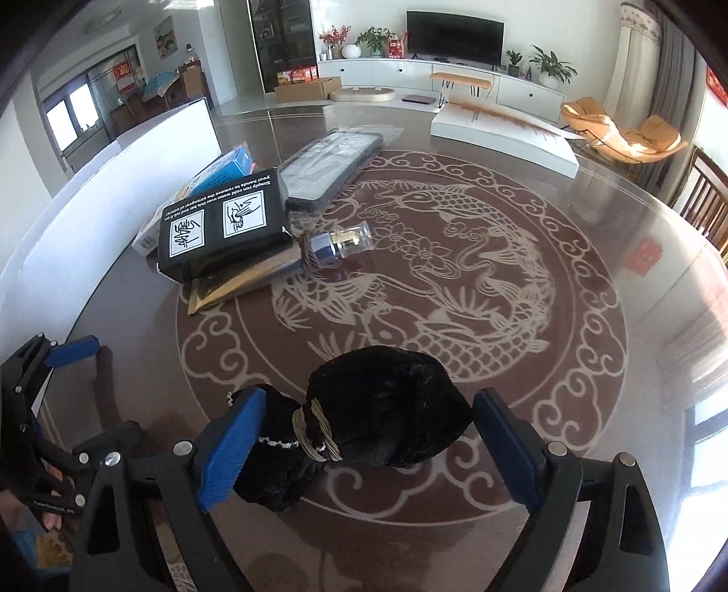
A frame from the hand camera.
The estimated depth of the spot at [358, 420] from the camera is 9.8 cm.
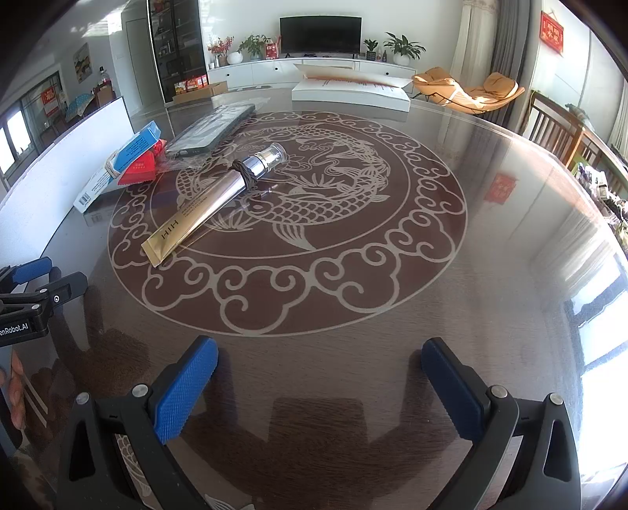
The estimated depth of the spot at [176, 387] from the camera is 6.8 cm.
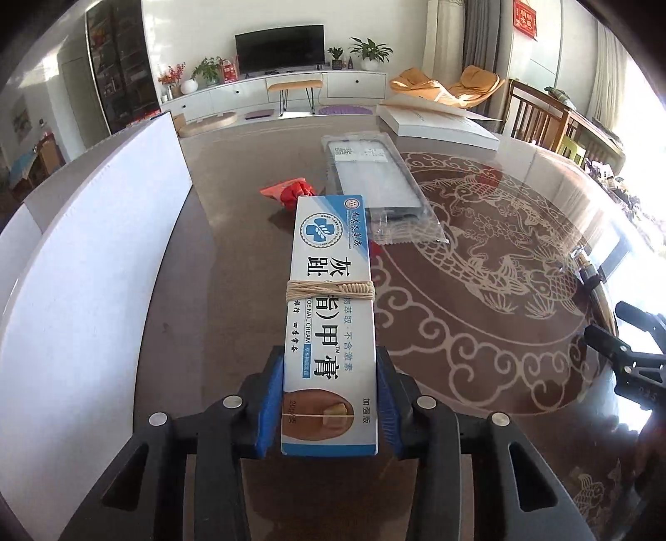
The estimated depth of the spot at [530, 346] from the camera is 13.4 cm.
